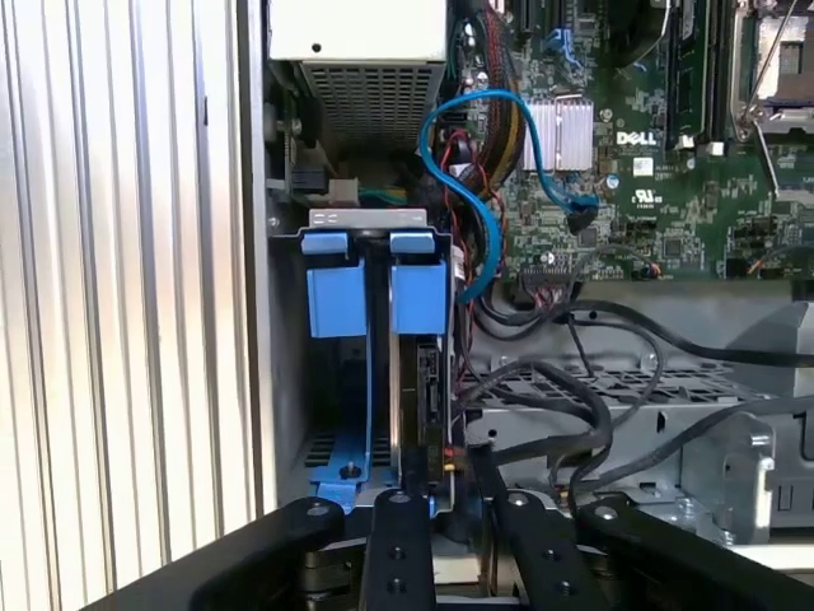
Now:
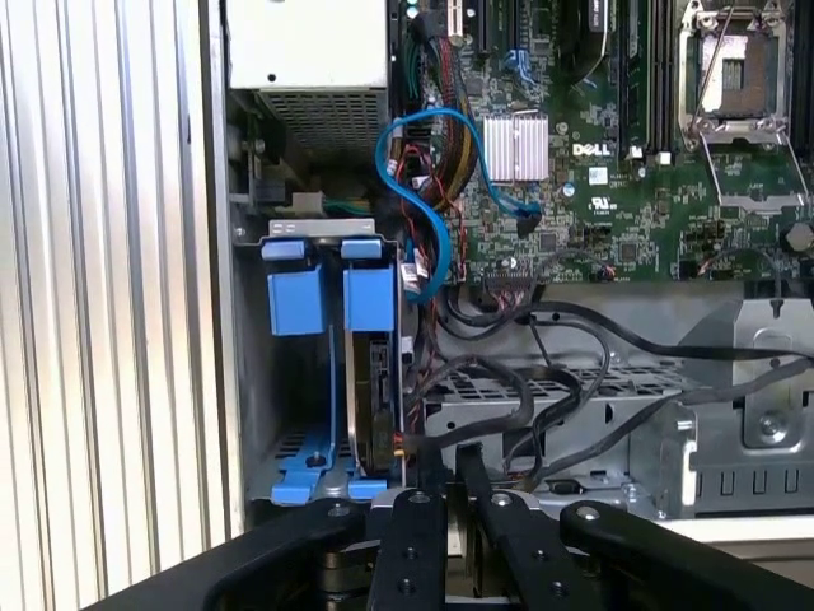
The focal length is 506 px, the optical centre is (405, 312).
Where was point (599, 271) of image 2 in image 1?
[643, 268]
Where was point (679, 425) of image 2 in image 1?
[754, 441]
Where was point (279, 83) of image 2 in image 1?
[324, 54]
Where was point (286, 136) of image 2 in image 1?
[322, 117]
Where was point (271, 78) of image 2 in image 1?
[316, 48]
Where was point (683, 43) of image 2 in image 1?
[738, 24]
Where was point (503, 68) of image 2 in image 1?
[544, 49]
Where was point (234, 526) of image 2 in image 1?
hidden
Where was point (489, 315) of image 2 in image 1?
[524, 313]
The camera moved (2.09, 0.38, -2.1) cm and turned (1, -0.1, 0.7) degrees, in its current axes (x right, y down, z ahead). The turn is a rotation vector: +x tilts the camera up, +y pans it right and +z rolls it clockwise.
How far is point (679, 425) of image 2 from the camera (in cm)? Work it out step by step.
Same point in image 1: (754, 441)
Lens distortion: small
With the camera's turn undone = (754, 441) rotated by (-1, 0.1, -0.7) degrees = (759, 446)
Parallax in x = 759 - 679 = 80 px
Pixels from centre = 759 - 405 = 354 px
Depth = (focal length × move right - pixels from centre × move ahead) / parallax = (506 × 2.09 - 354 × (-2.1)) / 80 = (1057.54 - (-743.4)) / 80 = 1800.94 / 80 = 22.5 cm
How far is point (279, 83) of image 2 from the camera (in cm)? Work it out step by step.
Same point in image 1: (324, 54)
Lens distortion: small
With the camera's turn undone = (324, 54) rotated by (-1, 0.1, -0.7) degrees = (323, 66)
Parallax in x = 323 - 279 = 44 px
Pixels from centre = 323 - 405 = -82 px
Depth = (focal length × move right - pixels from centre × move ahead) / parallax = (506 × 2.09 - (-82) × (-2.1)) / 44 = (1057.54 - 172.2) / 44 = 885.34 / 44 = 20.1 cm
